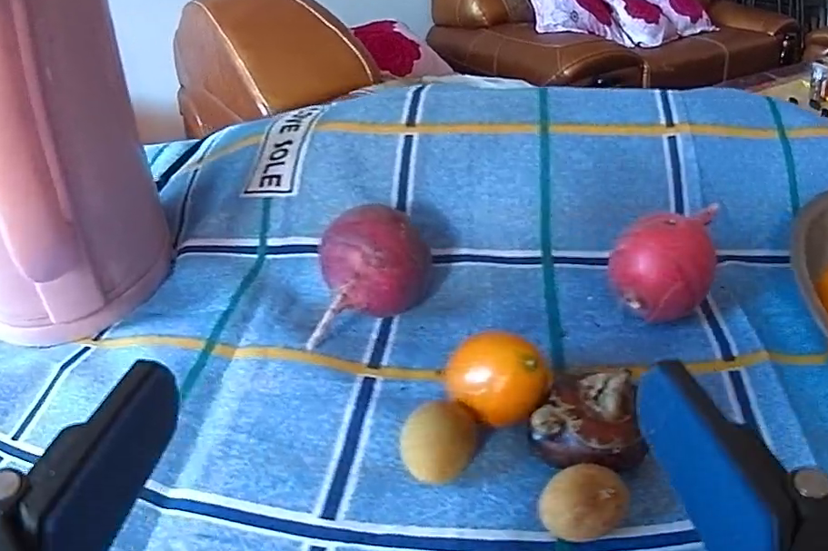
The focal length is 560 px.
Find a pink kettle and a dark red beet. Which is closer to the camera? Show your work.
Pink kettle: pixel (22, 113), depth ≈ 16.3 cm
Dark red beet: pixel (374, 260), depth ≈ 23.9 cm
Depths: 16.3 < 23.9
Answer: pink kettle
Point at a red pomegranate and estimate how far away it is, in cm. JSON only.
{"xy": [663, 265], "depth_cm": 21.6}
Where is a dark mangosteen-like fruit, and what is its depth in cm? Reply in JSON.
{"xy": [589, 419], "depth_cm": 16.8}
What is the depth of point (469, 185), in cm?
30.7
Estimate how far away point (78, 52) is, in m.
0.226
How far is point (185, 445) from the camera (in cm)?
19.3
